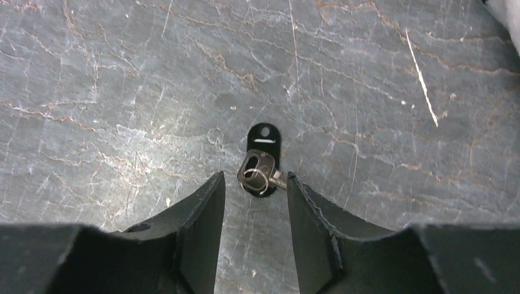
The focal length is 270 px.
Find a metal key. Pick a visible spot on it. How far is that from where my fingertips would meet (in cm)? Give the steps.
Where the fingertips would meet: pixel (255, 177), depth ≈ 15.0 cm
Metal key: pixel (259, 176), depth ≈ 16.7 cm
Ahead = object depth − fingertip depth = 16.7 − 15.0 = 1.7 cm
Right of the fingertips ≈ 0.2 cm
Down from the fingertips ≈ 0.1 cm
Total distance = √(ahead² + right² + down²) = √(1.7² + 0.2² + 0.1²) = 1.7 cm
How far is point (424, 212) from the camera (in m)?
0.176
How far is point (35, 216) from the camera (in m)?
0.170
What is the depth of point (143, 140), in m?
0.173
